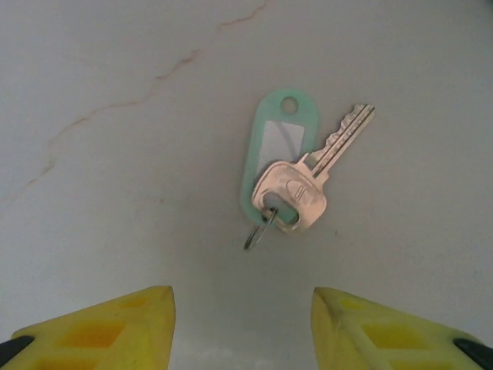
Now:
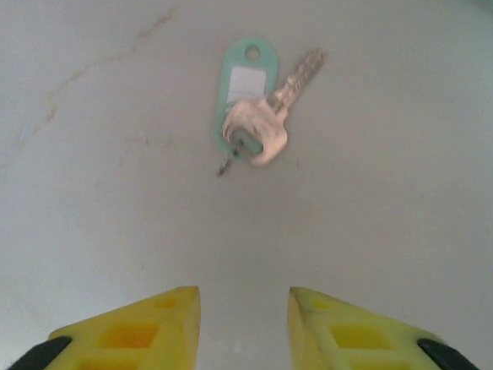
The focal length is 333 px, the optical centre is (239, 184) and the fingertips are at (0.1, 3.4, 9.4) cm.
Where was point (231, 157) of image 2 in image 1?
[260, 224]
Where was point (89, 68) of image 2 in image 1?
[96, 113]
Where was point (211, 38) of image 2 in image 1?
[241, 86]
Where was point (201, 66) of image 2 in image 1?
[228, 118]
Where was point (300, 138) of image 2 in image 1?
[340, 204]
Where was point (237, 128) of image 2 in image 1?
[269, 194]
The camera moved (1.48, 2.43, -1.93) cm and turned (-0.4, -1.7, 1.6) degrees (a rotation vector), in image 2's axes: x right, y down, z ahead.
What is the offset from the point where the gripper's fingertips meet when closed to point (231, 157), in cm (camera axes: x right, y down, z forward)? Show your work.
Same point in image 1: (260, 224)
Lens distortion: small
Without the rotation = (260, 224) rotated by (0.4, 1.7, -1.6) degrees = (271, 221)
Parallax in y = 221 - 157 = 64 px
Pixels from centre = 221 - 184 = 37 px
Depth = (focal length * move down - pixels from centre * move ahead) / parallax = (333 * 2.43 - 37 * (-1.93)) / 64 = (809.19 - (-71.41)) / 64 = 880.6 / 64 = 13.8 cm
Right of the camera = (x - centre x) * depth / focal length = (231 - 239) * 13.8 / 333 = -0.3 cm
Down from the camera = (y - centre y) * depth / focal length = (157 - 184) * 13.8 / 333 = -1.1 cm
From the fingertips = (right, down, depth) - fingertips = (-0.3, -1.1, 13.8) - (0.1, 3.4, 9.4) = (-0.4, -4.5, 4.4) cm
Would closing now pinch that exact spot? no
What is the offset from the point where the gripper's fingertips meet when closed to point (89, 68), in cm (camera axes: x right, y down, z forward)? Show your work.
Same point in image 1: (96, 113)
Lens distortion: small
Without the rotation = (96, 113) rotated by (0.4, 1.7, -1.6) degrees = (105, 115)
Parallax in y = 115 - 68 = 47 px
Pixels from centre = 115 - 184 = -69 px
Depth = (focal length * move down - pixels from centre * move ahead) / parallax = (333 * 2.43 - (-69) * (-1.93)) / 47 = (809.19 - 133.17) / 47 = 676.02 / 47 = 14.4 cm
Right of the camera = (x - centre x) * depth / focal length = (89 - 239) * 14.4 / 333 = -6.5 cm
Down from the camera = (y - centre y) * depth / focal length = (68 - 184) * 14.4 / 333 = -5.0 cm
From the fingertips = (right, down, depth) - fingertips = (-6.5, -5.0, 14.4) - (0.1, 3.4, 9.4) = (-6.6, -8.4, 5.0) cm
Would closing now pinch that exact spot? no
